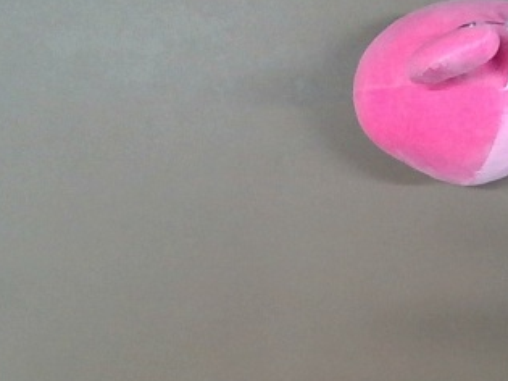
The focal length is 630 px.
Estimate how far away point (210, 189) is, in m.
0.614
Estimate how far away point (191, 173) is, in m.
0.612
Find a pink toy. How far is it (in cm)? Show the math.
Location: (470, 86)
Endpoints: (435, 176), (504, 0)
Apparent span = sqrt((504 - 435)^2 + (176 - 0)^2) = 189 px
Real span ≈ 14.1 cm
Depth = focal length * real span / apparent span = 630 * 14.1 / 189 = 47.0 cm
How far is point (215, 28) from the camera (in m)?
0.579
